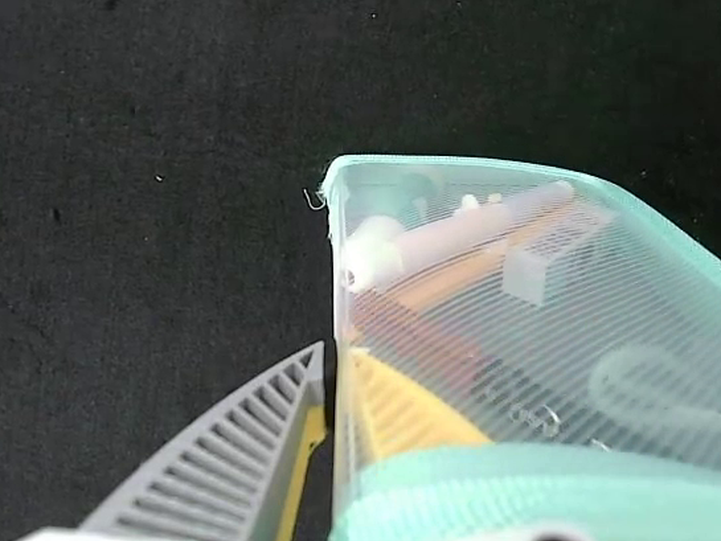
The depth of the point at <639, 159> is 24 centimetres.
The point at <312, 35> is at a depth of 23 centimetres.
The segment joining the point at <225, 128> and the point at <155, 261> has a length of 6 centimetres.
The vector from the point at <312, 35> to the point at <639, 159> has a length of 14 centimetres.
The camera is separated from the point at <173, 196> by 24 centimetres.
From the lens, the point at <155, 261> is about 24 centimetres away.
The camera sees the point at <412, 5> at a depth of 22 centimetres.
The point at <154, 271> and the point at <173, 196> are 3 centimetres apart.
